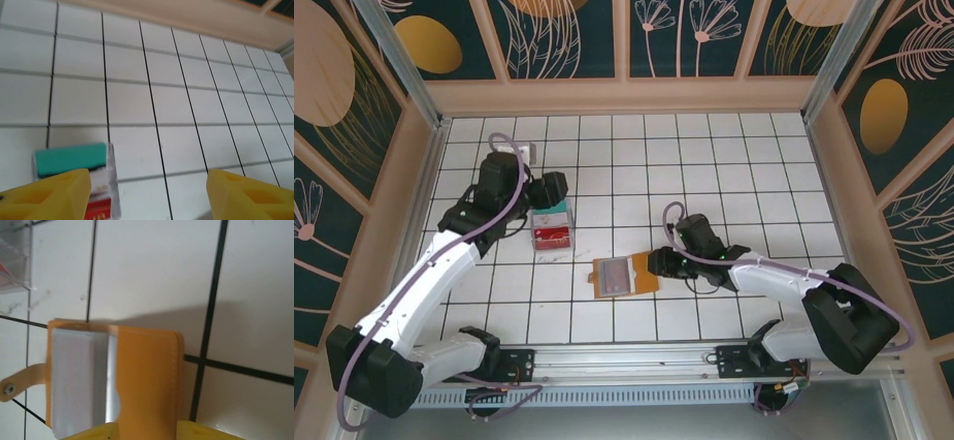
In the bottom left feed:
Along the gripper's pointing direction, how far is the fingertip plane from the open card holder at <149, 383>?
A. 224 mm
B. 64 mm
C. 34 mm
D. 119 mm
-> C
